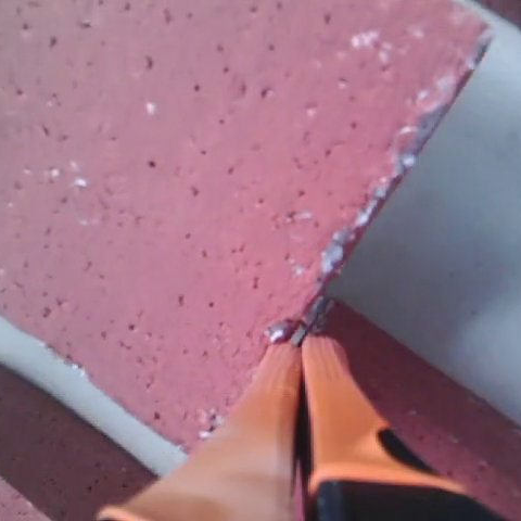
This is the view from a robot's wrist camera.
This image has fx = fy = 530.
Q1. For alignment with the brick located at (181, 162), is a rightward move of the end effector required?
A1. no

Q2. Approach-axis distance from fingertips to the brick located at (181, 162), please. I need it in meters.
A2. 0.027

